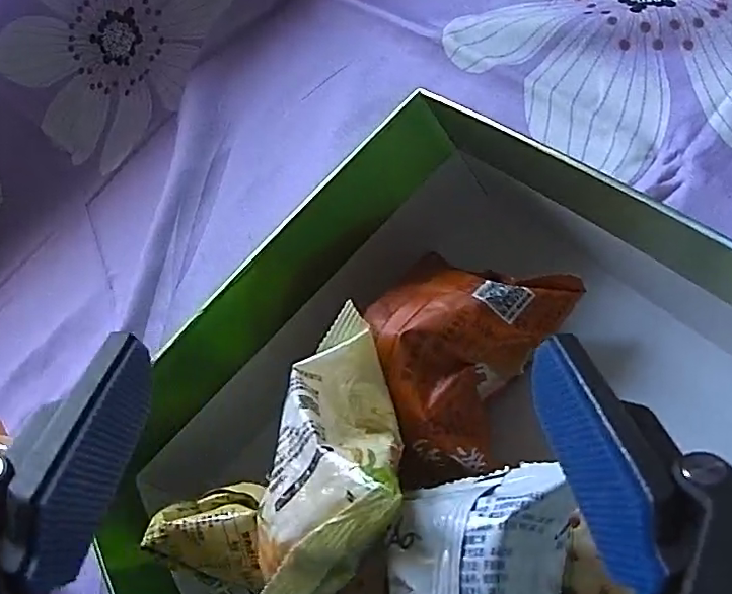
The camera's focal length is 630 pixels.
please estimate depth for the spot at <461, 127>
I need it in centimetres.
Approximately 21.7 cm.
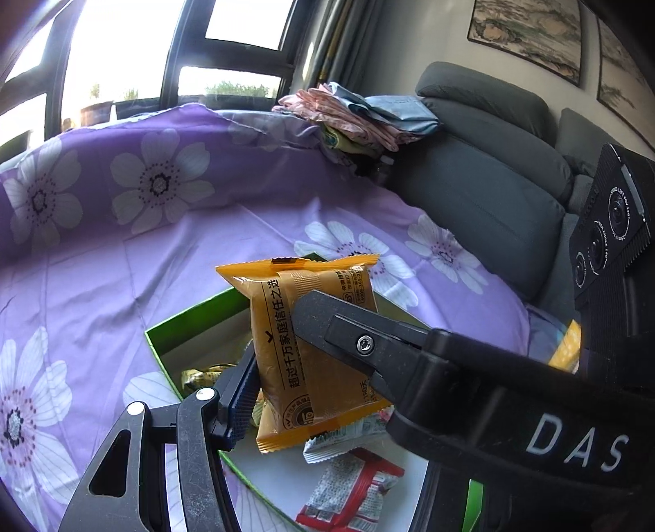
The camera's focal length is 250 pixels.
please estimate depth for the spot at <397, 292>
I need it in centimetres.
Approximately 39.4 cm.
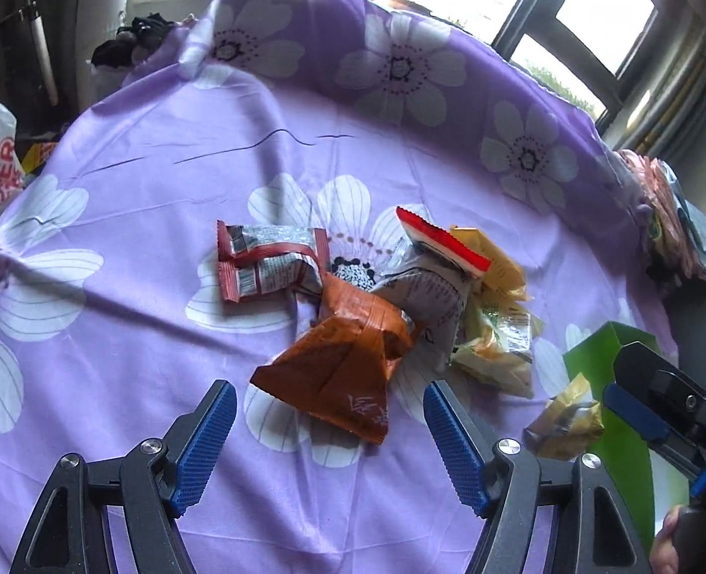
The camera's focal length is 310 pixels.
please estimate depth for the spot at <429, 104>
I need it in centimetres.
Approximately 46.7 cm.
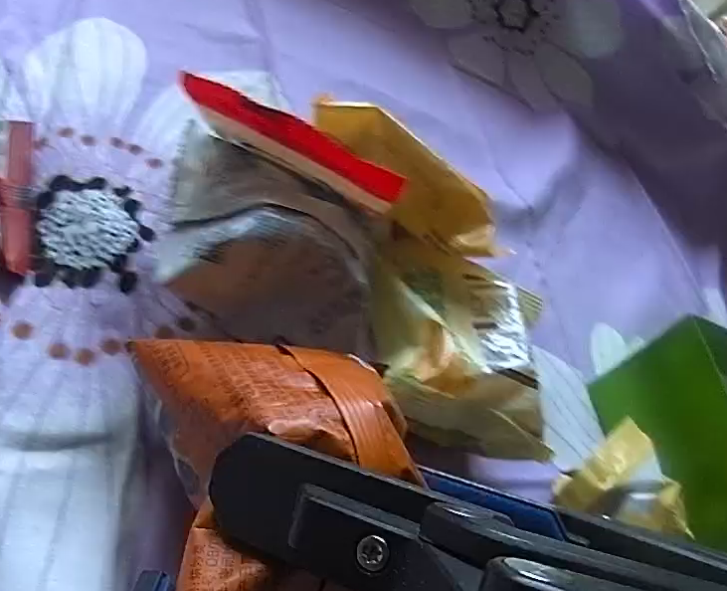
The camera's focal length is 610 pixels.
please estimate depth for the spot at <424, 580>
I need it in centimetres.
Approximately 6.9 cm.
